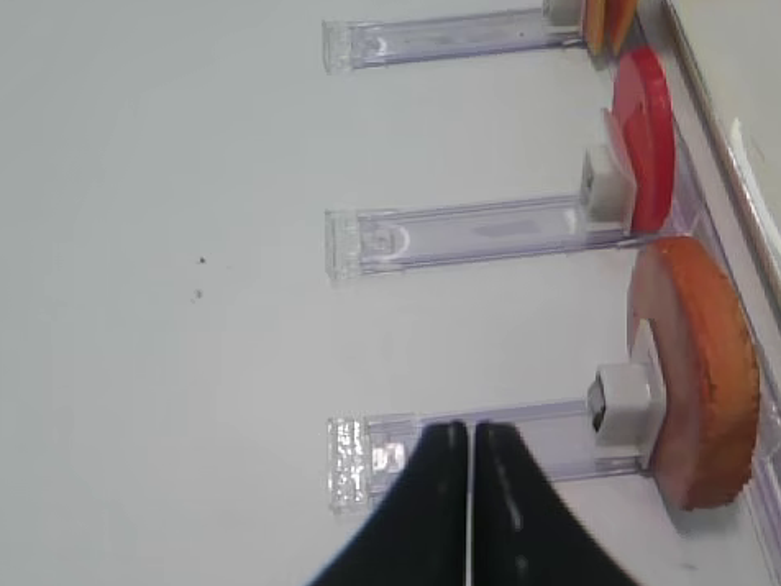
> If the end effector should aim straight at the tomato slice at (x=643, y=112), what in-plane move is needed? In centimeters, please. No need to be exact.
right: 8, up: 1
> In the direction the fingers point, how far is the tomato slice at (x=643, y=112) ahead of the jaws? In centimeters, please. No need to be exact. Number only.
24
